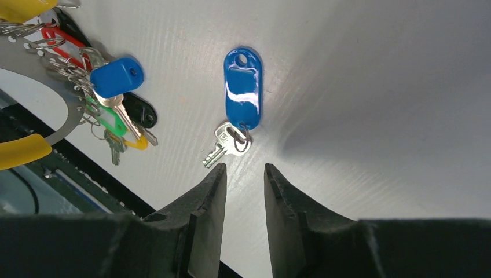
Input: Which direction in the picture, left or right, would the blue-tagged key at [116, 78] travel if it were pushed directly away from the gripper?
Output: Left.
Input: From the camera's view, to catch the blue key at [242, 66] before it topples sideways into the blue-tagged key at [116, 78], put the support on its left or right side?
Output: Left.
